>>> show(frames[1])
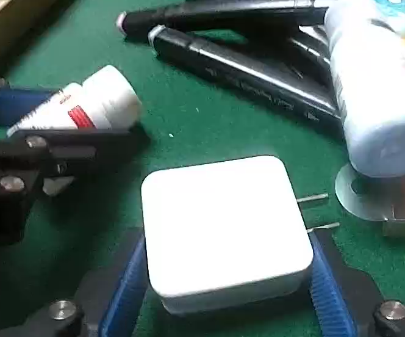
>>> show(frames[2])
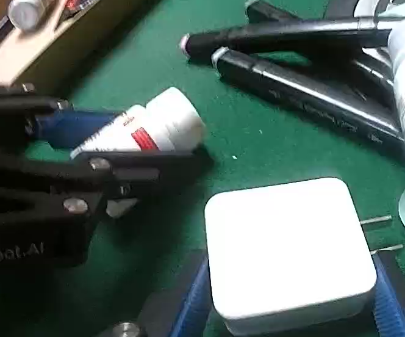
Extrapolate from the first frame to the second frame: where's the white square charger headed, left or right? right
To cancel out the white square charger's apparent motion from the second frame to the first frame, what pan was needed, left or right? left
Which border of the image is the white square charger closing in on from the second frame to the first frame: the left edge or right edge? left edge
